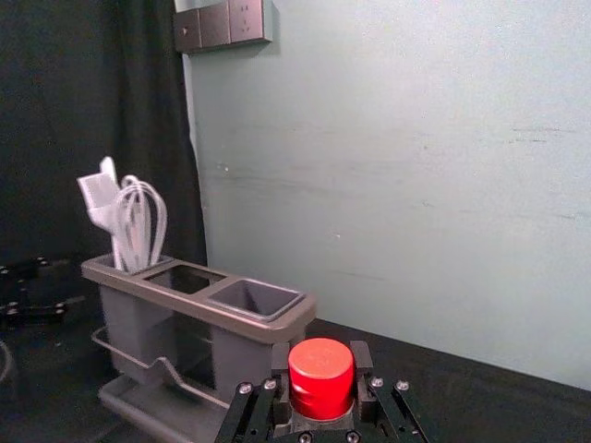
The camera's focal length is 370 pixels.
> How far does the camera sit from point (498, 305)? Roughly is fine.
I'd estimate 72 cm.
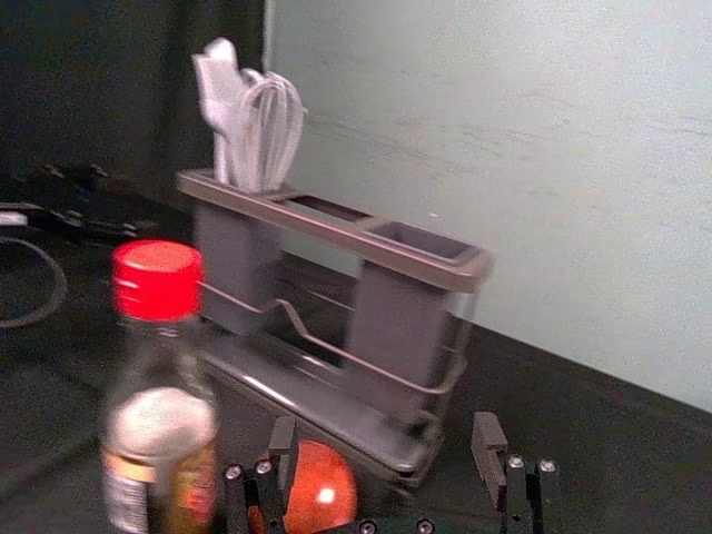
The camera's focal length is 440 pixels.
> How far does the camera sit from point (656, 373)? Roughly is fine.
I'd estimate 74 cm.
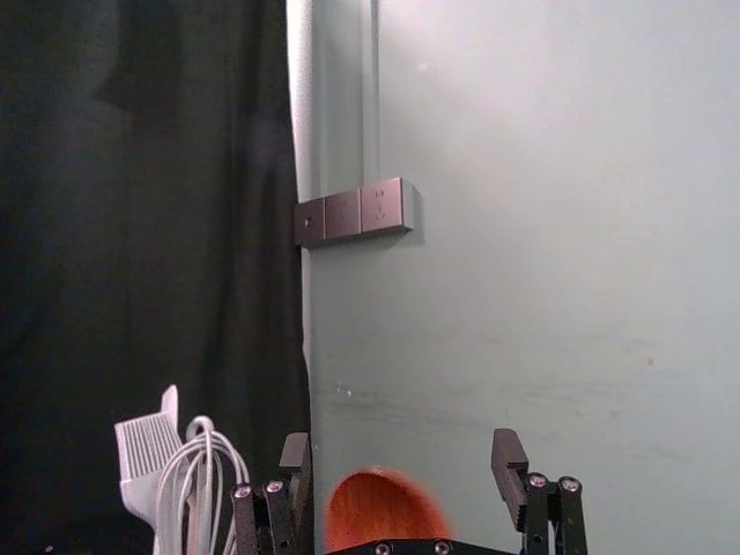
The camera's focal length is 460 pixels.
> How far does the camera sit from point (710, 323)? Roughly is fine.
I'd estimate 55 cm.
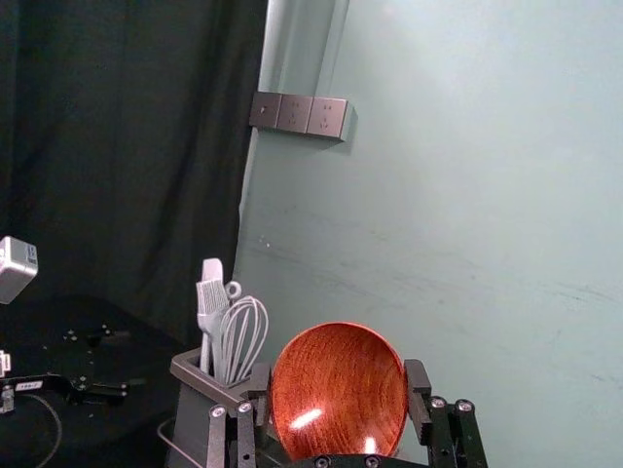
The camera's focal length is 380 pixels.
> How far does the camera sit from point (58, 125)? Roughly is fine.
I'd estimate 73 cm.
